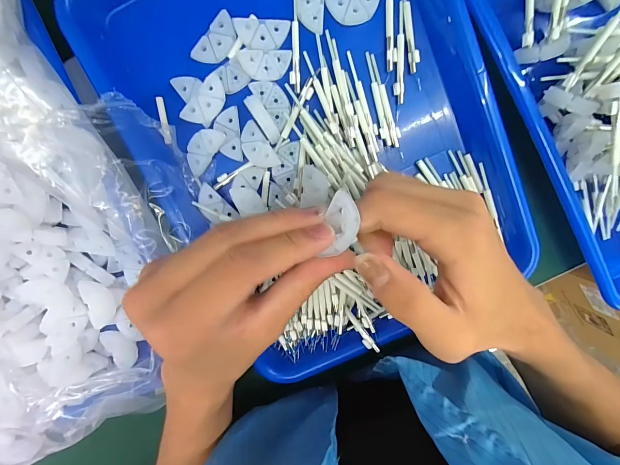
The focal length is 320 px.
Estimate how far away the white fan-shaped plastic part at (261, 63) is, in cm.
23.1
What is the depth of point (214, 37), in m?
0.23
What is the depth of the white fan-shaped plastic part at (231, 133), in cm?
24.6
